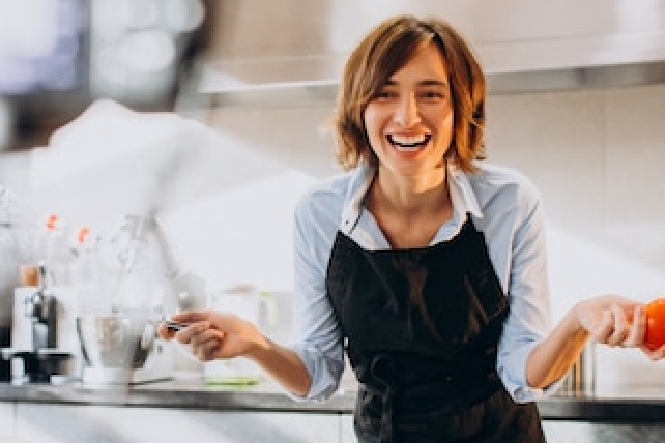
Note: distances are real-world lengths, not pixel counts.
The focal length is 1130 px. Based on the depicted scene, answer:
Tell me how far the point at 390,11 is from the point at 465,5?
184 mm

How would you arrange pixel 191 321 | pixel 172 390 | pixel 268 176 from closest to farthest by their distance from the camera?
pixel 191 321 < pixel 172 390 < pixel 268 176

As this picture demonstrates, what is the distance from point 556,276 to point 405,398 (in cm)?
137

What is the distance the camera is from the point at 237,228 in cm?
332

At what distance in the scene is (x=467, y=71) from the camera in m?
1.81

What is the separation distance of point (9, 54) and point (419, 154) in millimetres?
1492

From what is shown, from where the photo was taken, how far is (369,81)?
5.70ft

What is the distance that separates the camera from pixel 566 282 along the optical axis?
10.2 feet

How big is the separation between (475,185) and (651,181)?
132 cm

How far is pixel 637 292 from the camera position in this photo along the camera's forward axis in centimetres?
307

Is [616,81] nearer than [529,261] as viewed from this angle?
No

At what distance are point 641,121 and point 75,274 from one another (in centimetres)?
163

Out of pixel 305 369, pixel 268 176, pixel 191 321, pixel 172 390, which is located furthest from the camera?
pixel 268 176

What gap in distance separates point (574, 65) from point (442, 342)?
3.82 feet

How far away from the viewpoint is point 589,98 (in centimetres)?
312

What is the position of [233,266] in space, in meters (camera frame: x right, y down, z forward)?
(-0.29, 0.13, 3.33)

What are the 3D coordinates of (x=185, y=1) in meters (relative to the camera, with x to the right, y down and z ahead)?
(-0.03, -0.05, 0.27)

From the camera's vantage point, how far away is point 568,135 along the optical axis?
3.13 m

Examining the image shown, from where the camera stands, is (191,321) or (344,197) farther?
(344,197)

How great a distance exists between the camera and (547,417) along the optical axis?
8.06ft

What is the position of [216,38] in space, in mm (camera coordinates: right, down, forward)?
(-28, -44, 271)

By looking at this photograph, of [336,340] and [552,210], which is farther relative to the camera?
[552,210]

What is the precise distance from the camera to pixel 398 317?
1.85 m
